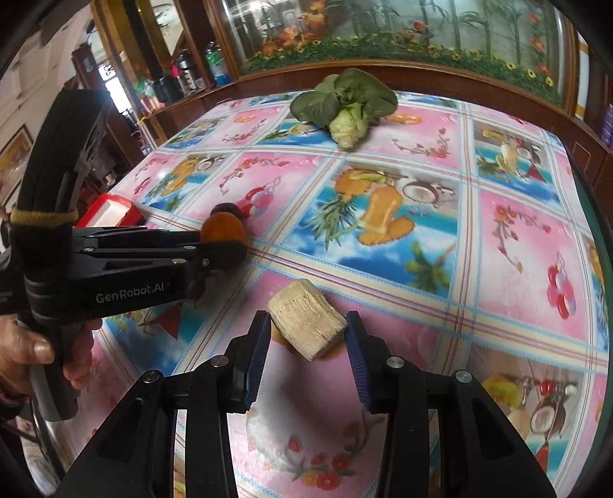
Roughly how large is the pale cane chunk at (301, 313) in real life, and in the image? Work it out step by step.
Actual size: about 3.8 cm
Endpoints: (280, 290), (331, 346)
Apparent size = sqrt((331 - 280)^2 + (346 - 290)^2) = 76 px
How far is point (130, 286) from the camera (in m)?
0.076
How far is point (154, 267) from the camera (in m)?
0.086
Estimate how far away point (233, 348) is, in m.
0.086
